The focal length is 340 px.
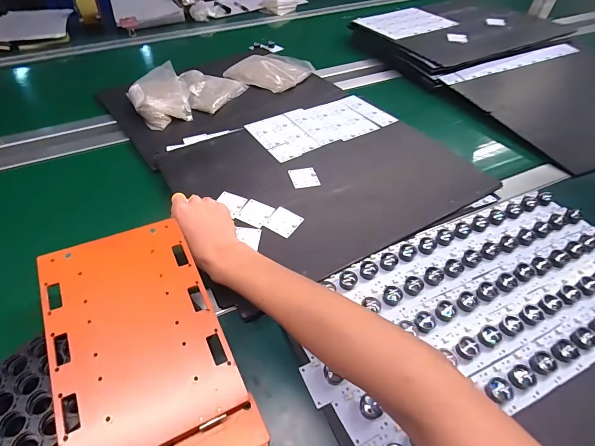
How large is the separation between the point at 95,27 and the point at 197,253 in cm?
105.5

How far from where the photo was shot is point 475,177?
61.1cm

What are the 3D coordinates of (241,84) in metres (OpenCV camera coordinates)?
(-0.133, -0.327, 0.790)

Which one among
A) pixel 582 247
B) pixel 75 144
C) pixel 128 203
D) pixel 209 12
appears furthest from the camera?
pixel 209 12

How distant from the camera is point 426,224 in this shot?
0.539 m

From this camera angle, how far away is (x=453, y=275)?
0.472 metres

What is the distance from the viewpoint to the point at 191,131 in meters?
0.684

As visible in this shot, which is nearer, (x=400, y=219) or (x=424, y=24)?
(x=400, y=219)

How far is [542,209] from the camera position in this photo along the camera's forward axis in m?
0.581

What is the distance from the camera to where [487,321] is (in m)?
0.434

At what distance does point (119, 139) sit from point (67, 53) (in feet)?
1.748

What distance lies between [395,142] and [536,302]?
0.349 m

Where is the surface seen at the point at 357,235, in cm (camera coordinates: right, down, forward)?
(8.6, 1.8, 51.1)

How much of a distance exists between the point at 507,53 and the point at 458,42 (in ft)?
0.366

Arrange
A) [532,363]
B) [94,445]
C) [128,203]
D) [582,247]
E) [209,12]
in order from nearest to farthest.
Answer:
[94,445] → [532,363] → [582,247] → [128,203] → [209,12]

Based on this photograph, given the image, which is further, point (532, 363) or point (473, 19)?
point (473, 19)

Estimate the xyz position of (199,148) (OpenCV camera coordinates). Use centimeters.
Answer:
(-18.3, -13.8, 61.2)

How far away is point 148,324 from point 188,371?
65 mm

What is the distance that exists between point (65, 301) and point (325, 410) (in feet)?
0.965

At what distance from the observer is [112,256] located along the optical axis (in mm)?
372

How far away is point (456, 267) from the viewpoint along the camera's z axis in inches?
18.67

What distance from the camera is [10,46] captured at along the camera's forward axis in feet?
2.955

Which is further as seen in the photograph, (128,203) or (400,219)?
(128,203)
